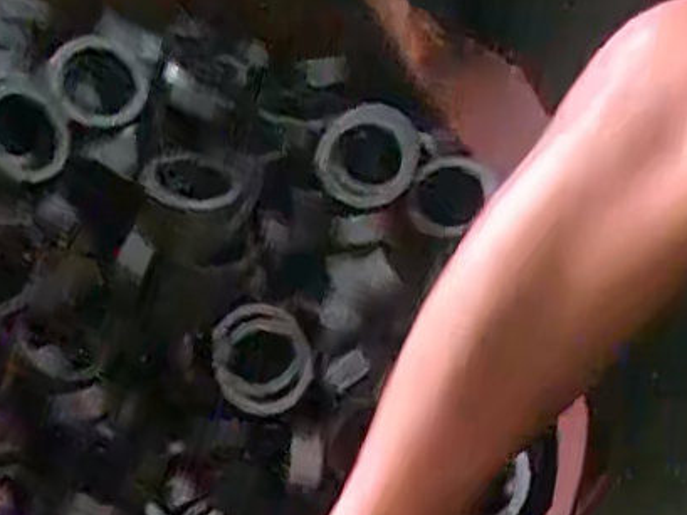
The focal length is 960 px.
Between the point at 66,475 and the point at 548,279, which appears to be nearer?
the point at 548,279

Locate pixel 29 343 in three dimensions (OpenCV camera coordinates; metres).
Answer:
(-0.163, 0.045, 0.498)

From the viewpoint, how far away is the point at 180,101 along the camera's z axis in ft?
1.798

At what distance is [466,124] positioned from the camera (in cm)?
60.6

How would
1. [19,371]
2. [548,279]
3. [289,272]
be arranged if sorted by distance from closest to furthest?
[548,279]
[19,371]
[289,272]

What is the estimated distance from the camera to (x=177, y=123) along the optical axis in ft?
1.774

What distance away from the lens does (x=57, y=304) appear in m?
0.512

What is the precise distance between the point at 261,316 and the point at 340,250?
0.189ft

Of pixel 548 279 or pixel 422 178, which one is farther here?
pixel 422 178

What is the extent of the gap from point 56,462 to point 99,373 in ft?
0.169

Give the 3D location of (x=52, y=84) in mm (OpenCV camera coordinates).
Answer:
(-159, -95, 531)

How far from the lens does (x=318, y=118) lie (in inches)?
21.33

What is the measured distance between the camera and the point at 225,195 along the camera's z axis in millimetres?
522

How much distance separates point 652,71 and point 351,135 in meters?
0.262

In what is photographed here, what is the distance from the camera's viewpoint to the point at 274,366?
0.530m

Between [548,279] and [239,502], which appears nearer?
[548,279]

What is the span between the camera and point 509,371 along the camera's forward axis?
34.2cm

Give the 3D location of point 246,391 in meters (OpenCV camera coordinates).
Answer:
(-0.054, 0.075, 0.529)

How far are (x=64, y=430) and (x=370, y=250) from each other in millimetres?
189

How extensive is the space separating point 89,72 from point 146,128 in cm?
4.2

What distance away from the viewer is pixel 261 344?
1.745 feet

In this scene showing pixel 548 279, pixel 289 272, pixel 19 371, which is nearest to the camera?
pixel 548 279

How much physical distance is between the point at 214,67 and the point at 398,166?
0.129 m
